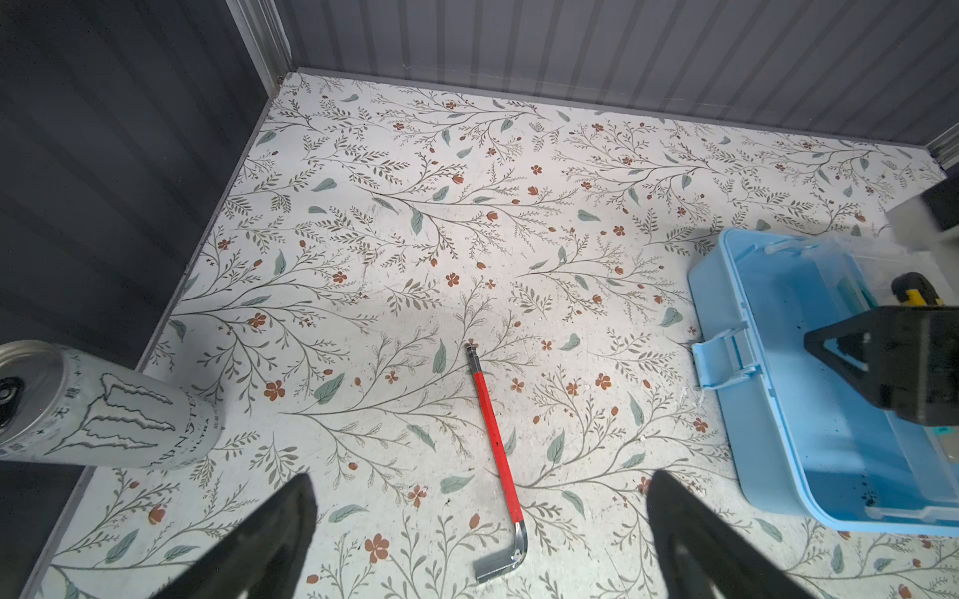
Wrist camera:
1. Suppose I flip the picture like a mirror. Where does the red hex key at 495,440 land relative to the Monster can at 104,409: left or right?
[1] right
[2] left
2
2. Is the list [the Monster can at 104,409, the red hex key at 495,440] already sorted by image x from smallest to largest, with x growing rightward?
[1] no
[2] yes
2
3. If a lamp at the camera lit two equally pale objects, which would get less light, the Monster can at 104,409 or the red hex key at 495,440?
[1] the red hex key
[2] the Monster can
1
